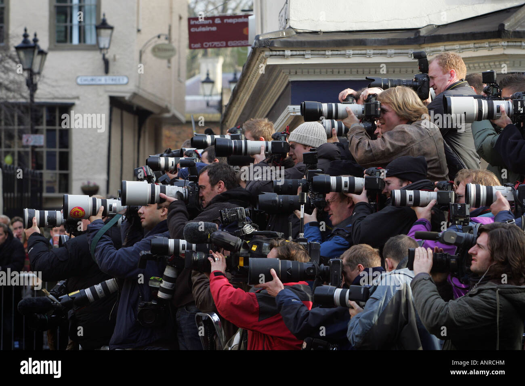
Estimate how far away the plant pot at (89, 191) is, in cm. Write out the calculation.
Opposite edges: (81, 189), (99, 188)
True size ≈ 22.0 cm
Size in the image = √((99 - 81)² + (189 - 188)²) = 18 px
Focal length ≈ 1540 px
Distance = focal length × true size / size in the image = 1540 × 22.0 / 18 = 1882.2 cm
